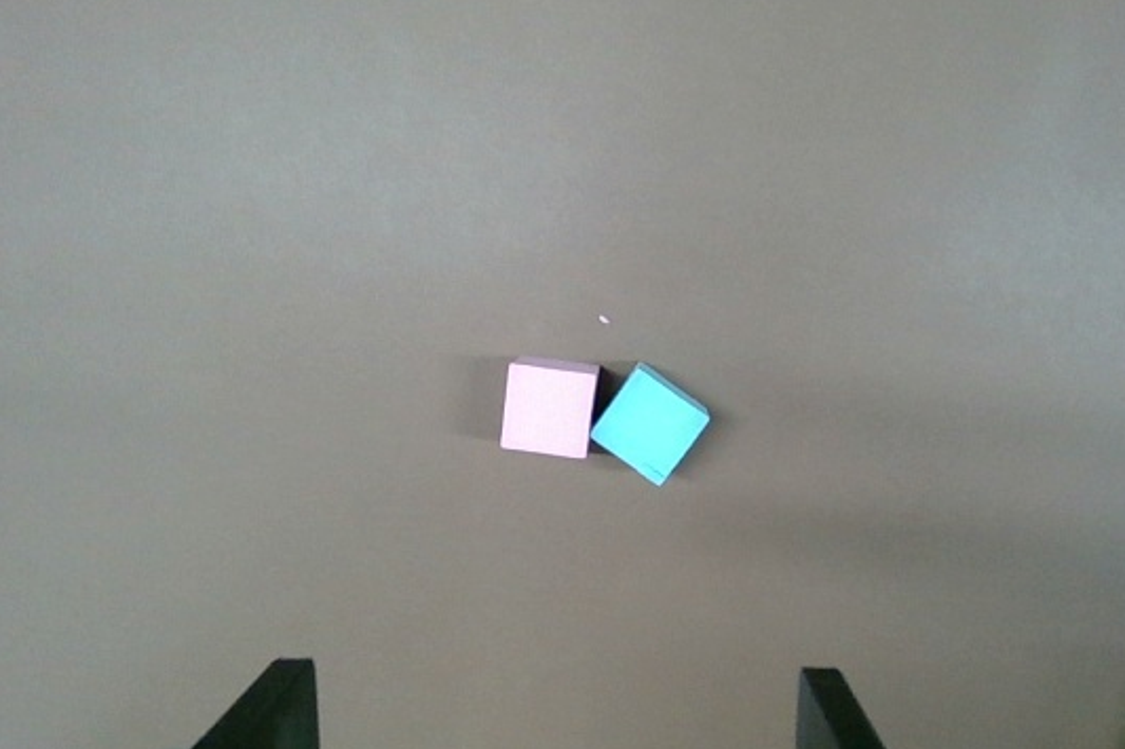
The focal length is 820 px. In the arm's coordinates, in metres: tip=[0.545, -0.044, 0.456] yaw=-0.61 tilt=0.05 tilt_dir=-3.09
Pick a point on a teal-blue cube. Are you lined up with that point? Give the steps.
Teal-blue cube: at (653, 423)
Where the gripper would land: (620, 419)
Error right in the image ≈ 0.022 m
Error up in the image ≈ -0.002 m
Image right, in the arm's axes = (cos(yaw), sin(yaw)) = (cos(-0.61), sin(-0.61)) = (0.820, -0.573)
Image up, in the arm's axes = (-sin(yaw), cos(yaw)) = (0.573, 0.820)
Move = error right × image right + error up × image up = 0.022 × (0.820, -0.573) + (-0.002) × (0.573, 0.820) = (0.017, -0.014) m
New position = tip + move = (0.545, -0.044) + (0.017, -0.014) = (0.562, -0.058) m
Length of the move = √(0.017² + (-0.014)²) = 0.022 m
Lined up (within 0.02 m)? 0.022 ≥ 0.02, so no
